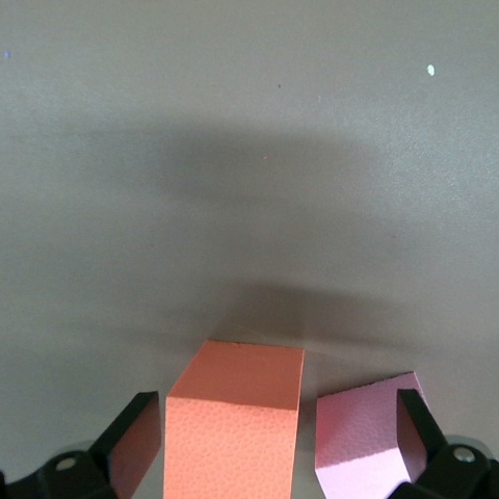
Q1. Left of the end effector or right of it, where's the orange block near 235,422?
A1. Left, I think.

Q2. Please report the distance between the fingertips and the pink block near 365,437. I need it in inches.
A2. I estimate 2.4 inches.

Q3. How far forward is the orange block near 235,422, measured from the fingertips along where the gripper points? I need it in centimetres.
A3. The orange block near 235,422 is 1.1 centimetres ahead.

